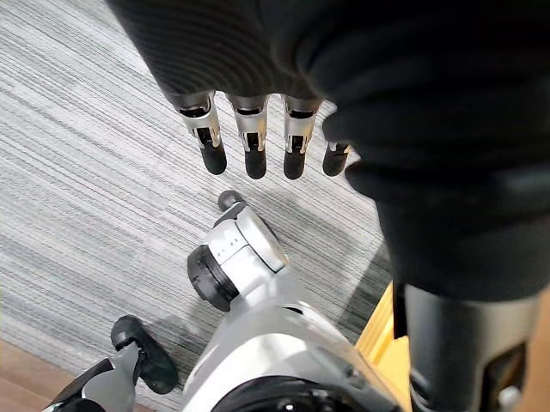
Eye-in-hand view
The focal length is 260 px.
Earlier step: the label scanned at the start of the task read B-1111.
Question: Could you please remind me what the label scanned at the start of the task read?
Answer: It read B-1111.

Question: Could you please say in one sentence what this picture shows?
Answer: It shows a close view of a black robotic hand with metal-jointed fingers above a floor, with silver and black mechanical parts below it.

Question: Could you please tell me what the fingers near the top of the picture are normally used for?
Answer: They are normally used for grasping and holding objects.

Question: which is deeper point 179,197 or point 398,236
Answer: Probably point 179,197.

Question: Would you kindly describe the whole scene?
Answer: A dark robotic hand with four visible black-tipped fingers reaches in from the top, and a thick black ribbed part fills much of the right side. Below are silver and black mechanical parts, with something yellow near the lower right. The floor is mostly grey with a streaky pattern, and a brown area shows in the lower left corner.

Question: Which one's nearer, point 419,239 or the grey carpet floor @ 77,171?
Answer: I'd say point 419,239.

